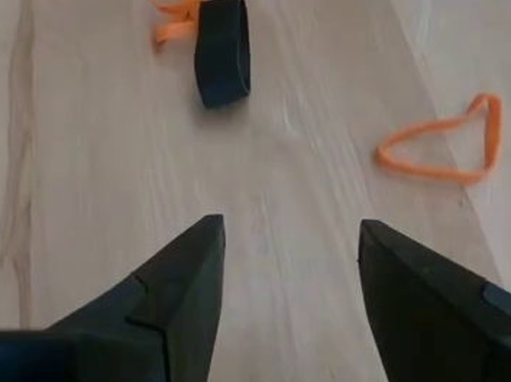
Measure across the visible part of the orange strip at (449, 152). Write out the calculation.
Physical size: about 3.3 cm
Edges: (435, 122), (464, 184)
Size in the image = sqrt((464 - 435)^2 + (184 - 122)^2) = 68 px
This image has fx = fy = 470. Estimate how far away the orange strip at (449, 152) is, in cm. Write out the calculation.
Distance from the camera = focal length * physical size / size in the image = 470 * 3.3 / 68 = 22.8 cm
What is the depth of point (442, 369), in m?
0.069
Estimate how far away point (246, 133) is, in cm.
21.2
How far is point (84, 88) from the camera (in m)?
0.210
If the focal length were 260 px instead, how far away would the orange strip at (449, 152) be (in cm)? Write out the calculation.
Distance from the camera = focal length * physical size / size in the image = 260 * 3.3 / 68 = 12.6 cm
